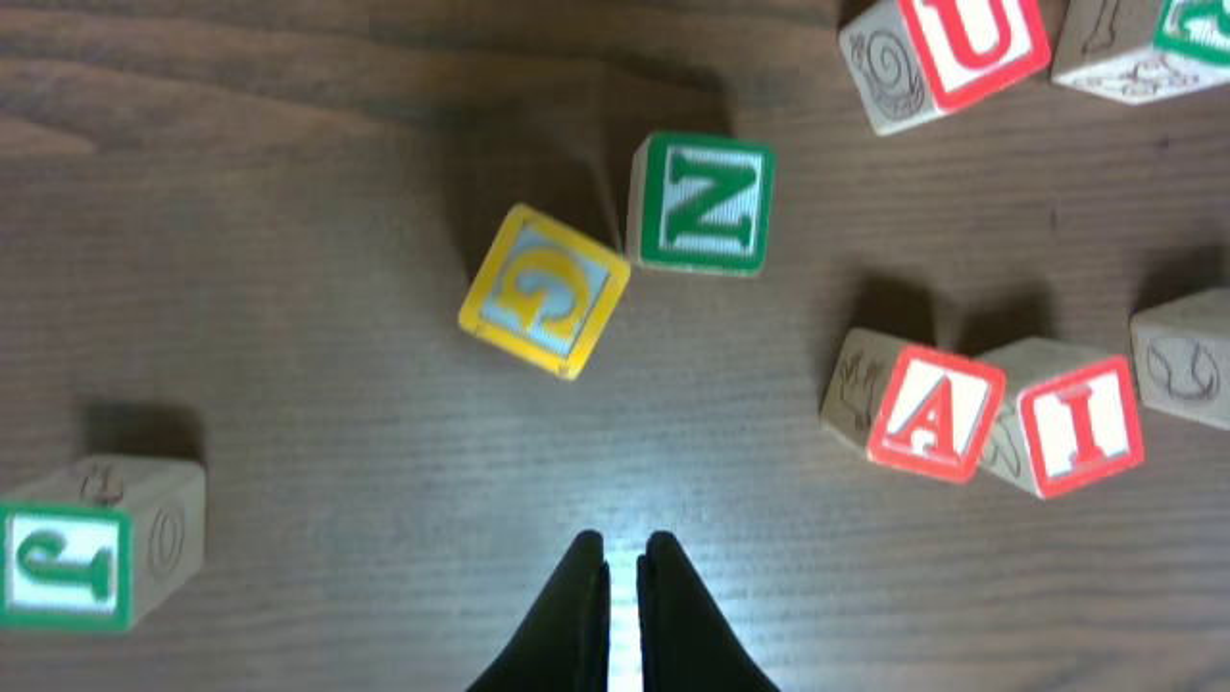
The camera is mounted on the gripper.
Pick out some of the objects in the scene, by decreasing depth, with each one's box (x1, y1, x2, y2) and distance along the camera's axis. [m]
wooden letter block: [1130, 288, 1230, 429], 0.172 m
wooden letter block: [980, 338, 1145, 500], 0.157 m
wooden letter block: [821, 329, 1005, 484], 0.152 m
wooden letter block: [1053, 0, 1230, 106], 0.148 m
wooden letter block: [840, 0, 1051, 136], 0.141 m
wooden letter block: [627, 133, 775, 277], 0.139 m
wooden letter block: [0, 456, 206, 632], 0.139 m
wooden letter block: [459, 206, 630, 381], 0.139 m

